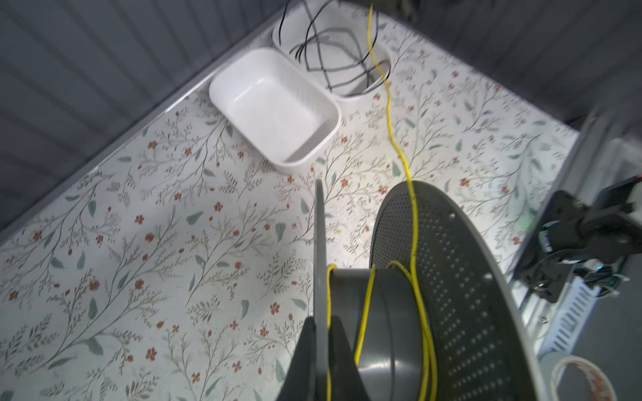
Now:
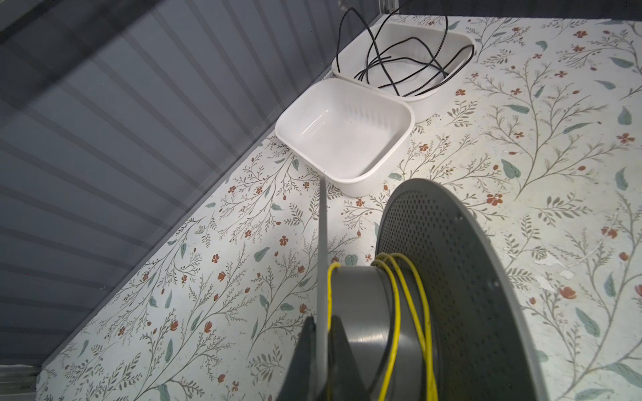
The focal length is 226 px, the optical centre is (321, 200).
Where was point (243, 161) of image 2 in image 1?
[164, 112]
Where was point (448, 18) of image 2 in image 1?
[379, 17]
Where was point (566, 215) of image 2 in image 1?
hidden
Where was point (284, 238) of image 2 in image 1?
[218, 204]
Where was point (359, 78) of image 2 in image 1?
[297, 54]
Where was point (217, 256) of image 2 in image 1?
[141, 217]
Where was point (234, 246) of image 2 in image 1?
[162, 208]
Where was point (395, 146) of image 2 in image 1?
[326, 139]
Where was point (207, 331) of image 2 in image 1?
[138, 288]
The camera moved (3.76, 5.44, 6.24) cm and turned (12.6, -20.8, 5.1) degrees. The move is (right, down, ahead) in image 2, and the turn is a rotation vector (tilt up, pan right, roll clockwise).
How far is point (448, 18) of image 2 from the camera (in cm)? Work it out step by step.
Match in image 1: (379, 17)
Lens distortion: small, but non-square pixels can throw off triangulation
Depth ≈ 51.5 cm
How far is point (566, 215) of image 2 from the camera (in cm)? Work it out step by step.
Match in image 1: hidden, so can't triangulate
Depth ≈ 26.5 cm
